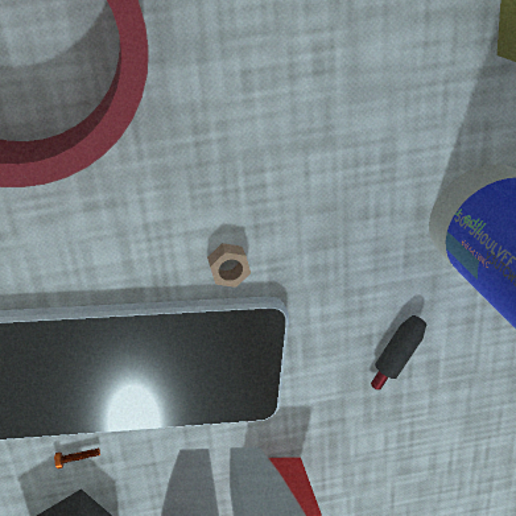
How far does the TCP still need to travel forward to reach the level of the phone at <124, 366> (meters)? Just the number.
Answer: 0.153
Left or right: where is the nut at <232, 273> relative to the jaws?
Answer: right
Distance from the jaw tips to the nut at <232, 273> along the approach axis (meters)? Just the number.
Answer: 0.153
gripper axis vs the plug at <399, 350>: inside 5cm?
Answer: No.
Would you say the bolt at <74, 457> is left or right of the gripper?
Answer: left
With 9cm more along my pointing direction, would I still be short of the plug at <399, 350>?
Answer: Yes.
